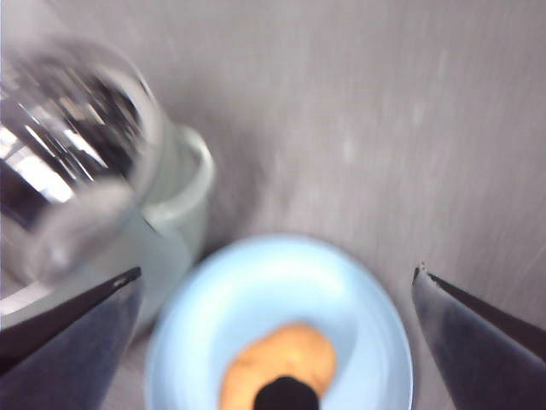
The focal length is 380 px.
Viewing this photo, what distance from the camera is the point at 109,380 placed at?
0.353 feet

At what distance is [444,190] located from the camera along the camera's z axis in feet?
1.212

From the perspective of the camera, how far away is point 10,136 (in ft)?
1.119

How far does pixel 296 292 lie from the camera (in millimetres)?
332

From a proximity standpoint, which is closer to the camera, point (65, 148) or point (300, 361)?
point (300, 361)

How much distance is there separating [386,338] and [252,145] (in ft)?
0.781

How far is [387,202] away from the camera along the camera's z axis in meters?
0.370

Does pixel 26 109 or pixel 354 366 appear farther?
pixel 26 109

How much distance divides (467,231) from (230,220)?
0.220 m

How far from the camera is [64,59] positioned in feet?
1.014

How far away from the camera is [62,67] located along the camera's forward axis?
0.314 m

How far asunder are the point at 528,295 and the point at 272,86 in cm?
33.8

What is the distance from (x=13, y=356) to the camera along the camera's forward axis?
0.242 feet

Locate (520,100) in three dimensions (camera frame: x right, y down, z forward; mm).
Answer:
(256, -110, 411)

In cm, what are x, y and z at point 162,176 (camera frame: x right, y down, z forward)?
(-7.9, -1.8, 25.9)

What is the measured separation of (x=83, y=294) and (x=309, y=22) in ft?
1.621

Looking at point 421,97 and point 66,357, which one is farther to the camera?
point 421,97

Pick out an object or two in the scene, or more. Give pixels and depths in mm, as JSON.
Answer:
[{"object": "potato", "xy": [286, 360], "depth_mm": 255}, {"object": "plate", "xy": [281, 283], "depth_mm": 338}]
